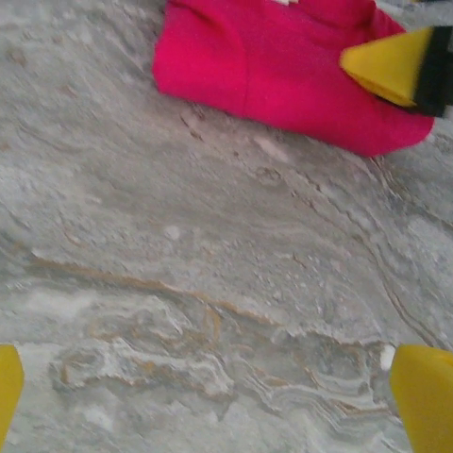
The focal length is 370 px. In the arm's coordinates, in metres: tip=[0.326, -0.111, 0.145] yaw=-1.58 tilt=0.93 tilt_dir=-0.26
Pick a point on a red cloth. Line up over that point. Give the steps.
Red cloth: pixel (257, 60)
Spot straight below the gripper: (131, 384)
Gap right in the picture: about 0.062 m
Gap up in the picture: about 0.209 m
Picture right, in the arm's axes = (cos(yaw), sin(yaw)) = (cos(-1.58), sin(-1.58)) = (-0.009, -1.000)
Picture up, in the arm's axes = (-sin(yaw), cos(yaw)) = (1.000, -0.009)
Move = gap right * picture right + gap up * picture up = 0.062 * (-0.009, -1.000) + 0.209 * (1.000, -0.009) = (0.208, -0.064) m
Target = tip + move = (0.326, -0.111) + (0.208, -0.064) = (0.534, -0.175) m
Length of the move = sqrt(0.208^2 + (-0.064)^2) = 0.218 m
Already lined up (within 0.02 m)? 0.218 >= 0.02, so no
